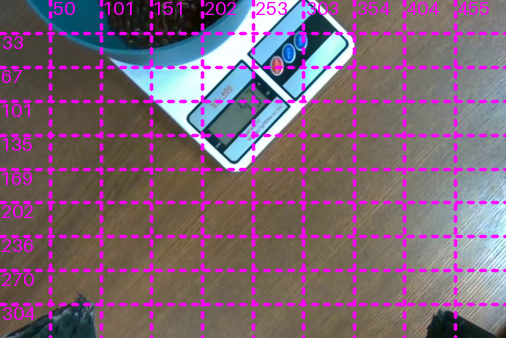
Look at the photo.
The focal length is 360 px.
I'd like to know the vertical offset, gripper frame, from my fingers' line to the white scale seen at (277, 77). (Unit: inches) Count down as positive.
-1.3

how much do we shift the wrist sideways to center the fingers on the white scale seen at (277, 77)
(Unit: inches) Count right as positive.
0.4

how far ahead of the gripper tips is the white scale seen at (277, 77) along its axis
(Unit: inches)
9.5

